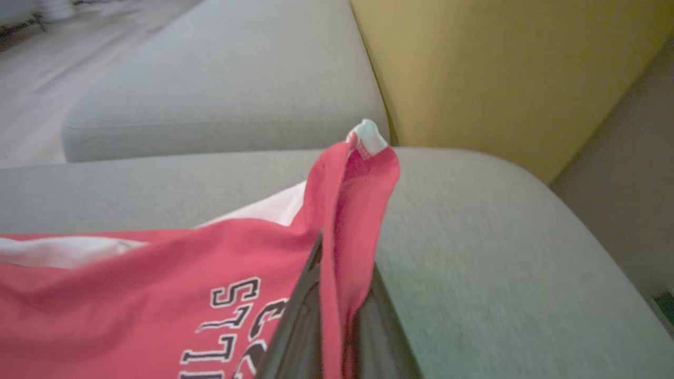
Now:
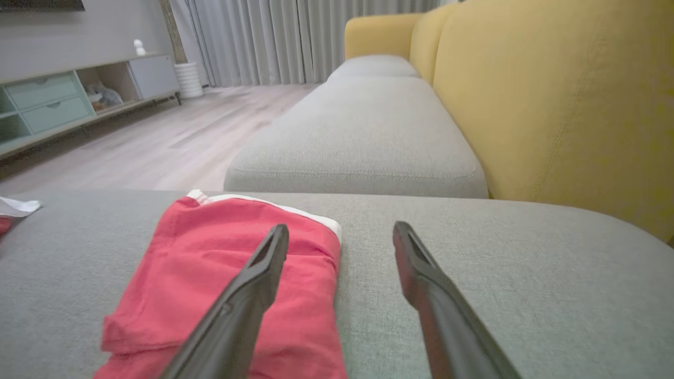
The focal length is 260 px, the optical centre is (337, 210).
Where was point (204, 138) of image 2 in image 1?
[77, 77]
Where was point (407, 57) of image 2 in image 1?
out of view
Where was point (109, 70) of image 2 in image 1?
out of view
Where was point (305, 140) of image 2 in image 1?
[161, 78]
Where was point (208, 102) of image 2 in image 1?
[83, 25]
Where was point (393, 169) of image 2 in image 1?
[272, 112]
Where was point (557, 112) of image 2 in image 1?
[451, 32]
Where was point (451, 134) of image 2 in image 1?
[351, 61]
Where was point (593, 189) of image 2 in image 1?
[487, 125]
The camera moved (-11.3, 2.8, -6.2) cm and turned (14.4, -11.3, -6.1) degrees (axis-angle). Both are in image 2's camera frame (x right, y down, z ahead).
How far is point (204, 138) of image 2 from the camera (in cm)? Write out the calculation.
In image 1: (77, 77)
Lens distortion: too large to triangulate
Depth by eye ≈ 175.9 cm
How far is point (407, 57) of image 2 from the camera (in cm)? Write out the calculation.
In image 1: out of view, so can't triangulate
Depth by eye ≈ 230.6 cm
